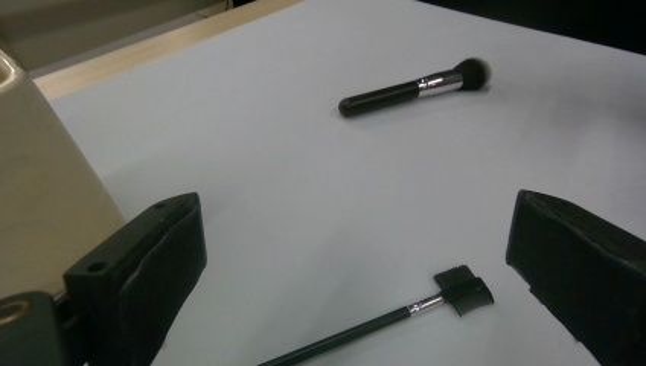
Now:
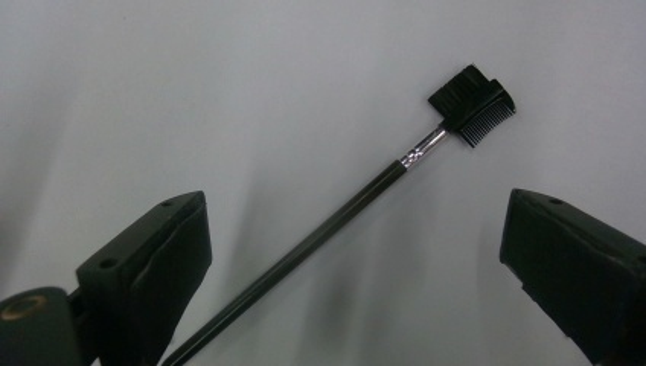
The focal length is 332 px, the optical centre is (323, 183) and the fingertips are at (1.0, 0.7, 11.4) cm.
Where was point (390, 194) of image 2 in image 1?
[394, 329]
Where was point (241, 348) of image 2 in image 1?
out of view
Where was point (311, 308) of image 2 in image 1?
out of view
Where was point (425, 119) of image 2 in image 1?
[429, 287]
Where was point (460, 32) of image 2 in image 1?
[460, 245]
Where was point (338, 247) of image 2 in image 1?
[345, 357]
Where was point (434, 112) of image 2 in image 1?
[436, 284]
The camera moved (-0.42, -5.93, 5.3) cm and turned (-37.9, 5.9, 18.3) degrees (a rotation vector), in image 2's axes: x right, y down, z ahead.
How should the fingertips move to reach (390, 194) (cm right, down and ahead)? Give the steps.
In image 1: (394, 329)
Lens distortion: small
Without the rotation = (394, 329) rotated by (37.9, -5.9, -18.3) degrees = (361, 79)
Disparity in y = 79 - 194 = -115 px
Pixels from centre = 79 - 183 = -104 px
Depth = (focal length * move down - pixels from centre * move ahead) / disparity = (332 * (-5.93) - (-104) * 5.3) / (-115) = (-1968.76 - (-551.2)) / (-115) = -1417.56 / (-115) = 12.3 cm
Right of the camera = (x - centre x) * depth / focal length = (390 - 323) * 12.3 / 332 = 2.5 cm
Down from the camera = (y - centre y) * depth / focal length = (194 - 183) * 12.3 / 332 = 0.4 cm
From the fingertips = (right, down, depth) - fingertips = (2.5, 0.4, 12.3) - (1.0, 0.7, 11.4) = (1.5, -0.3, 0.9) cm
Between the fingers? maybe
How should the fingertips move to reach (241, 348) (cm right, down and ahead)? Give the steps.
In image 1: out of view, so can't triangulate
Depth by eye: about 12.1 cm
Right of the camera = (x - centre x) * depth / focal length = (241 - 323) * 12.1 / 332 = -3.0 cm
Down from the camera = (y - centre y) * depth / focal length = (348 - 183) * 12.1 / 332 = 6.0 cm
From the fingertips = (right, down, depth) - fingertips = (-3.0, 6.0, 12.1) - (1.0, 0.7, 11.4) = (-4.0, 5.3, 0.7) cm
Between the fingers? no
